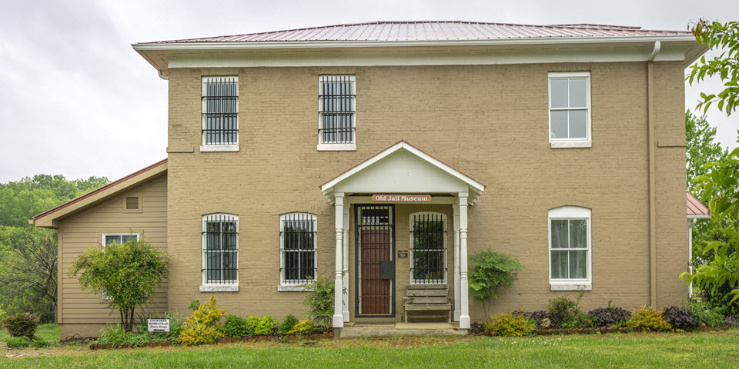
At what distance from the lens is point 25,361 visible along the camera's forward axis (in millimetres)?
10469

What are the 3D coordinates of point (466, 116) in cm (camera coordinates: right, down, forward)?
(236, -166, 1377)

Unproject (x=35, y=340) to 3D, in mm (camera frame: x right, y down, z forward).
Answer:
(-7927, 3703, 13391)

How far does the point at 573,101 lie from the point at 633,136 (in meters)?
1.64

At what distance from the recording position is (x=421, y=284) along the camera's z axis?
44.6ft

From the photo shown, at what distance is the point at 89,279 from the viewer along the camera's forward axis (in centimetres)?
1269

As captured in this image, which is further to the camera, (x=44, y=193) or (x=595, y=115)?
(x=44, y=193)

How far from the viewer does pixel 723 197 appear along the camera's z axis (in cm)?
300

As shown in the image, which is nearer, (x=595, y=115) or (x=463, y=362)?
(x=463, y=362)

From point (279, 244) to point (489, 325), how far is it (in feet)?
17.3

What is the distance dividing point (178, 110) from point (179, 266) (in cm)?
384

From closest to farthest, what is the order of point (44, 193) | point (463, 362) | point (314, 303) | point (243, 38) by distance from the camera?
point (463, 362) → point (314, 303) → point (243, 38) → point (44, 193)

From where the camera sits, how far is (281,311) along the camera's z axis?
13523 mm

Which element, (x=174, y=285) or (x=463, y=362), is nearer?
(x=463, y=362)

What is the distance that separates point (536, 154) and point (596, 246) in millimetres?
2605

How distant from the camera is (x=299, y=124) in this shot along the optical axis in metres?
13.9

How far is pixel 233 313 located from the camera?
13578 millimetres

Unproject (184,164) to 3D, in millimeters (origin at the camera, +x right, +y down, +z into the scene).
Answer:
(-4564, -503, 13898)

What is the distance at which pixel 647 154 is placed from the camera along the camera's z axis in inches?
530

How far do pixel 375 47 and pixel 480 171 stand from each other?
3921 mm

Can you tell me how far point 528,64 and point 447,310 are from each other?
6.28 m

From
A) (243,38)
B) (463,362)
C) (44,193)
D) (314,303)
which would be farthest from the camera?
(44,193)

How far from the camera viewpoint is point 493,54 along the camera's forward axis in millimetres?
13711
